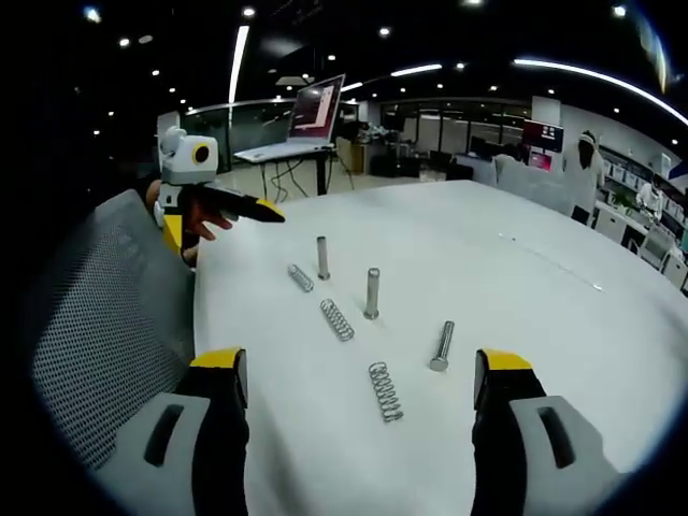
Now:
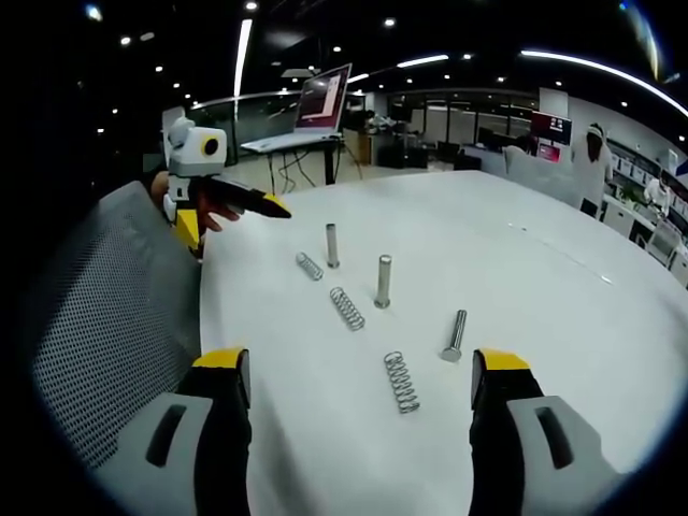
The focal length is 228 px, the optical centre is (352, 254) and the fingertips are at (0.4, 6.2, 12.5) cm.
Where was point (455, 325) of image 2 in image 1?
[443, 336]
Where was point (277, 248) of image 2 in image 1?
[269, 259]
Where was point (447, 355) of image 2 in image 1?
[434, 365]
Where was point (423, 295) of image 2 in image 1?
[411, 306]
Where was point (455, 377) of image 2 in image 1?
[442, 386]
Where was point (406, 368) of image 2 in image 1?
[390, 377]
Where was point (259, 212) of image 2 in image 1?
[253, 217]
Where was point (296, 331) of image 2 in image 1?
[287, 341]
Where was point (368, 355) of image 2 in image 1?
[356, 365]
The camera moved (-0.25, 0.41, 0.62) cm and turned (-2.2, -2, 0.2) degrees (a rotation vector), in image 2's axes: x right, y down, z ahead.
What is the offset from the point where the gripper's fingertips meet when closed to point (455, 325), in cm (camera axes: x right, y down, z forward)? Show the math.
In image 1: (443, 336)
Lens distortion: too large to triangulate
Depth ≈ 19.5 cm
Right of the camera ≈ 9.9 cm
Down from the camera ≈ 6.8 cm
Offset = (right, down, depth) − fingertips = (9.9, 6.8, 19.5) − (0.4, 6.2, 12.5) = (9.5, 0.6, 7.0) cm
Would the fingertips close on that exact spot? no
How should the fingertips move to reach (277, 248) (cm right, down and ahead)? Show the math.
In image 1: (269, 259)
Lens distortion: small
With the camera's turn undone = (269, 259) rotated by (2.2, 2, -0.2) degrees = (278, 251)
Disparity in y = 251 − 248 = 3 px, too small to triangulate
Depth ≈ 34.9 cm
Right of the camera ≈ -11.8 cm
Down from the camera ≈ -0.9 cm
Offset = (right, down, depth) − fingertips = (-11.8, -0.9, 34.9) − (0.4, 6.2, 12.5) = (-12.2, -7.1, 22.4) cm
Would the fingertips close on that exact spot? no
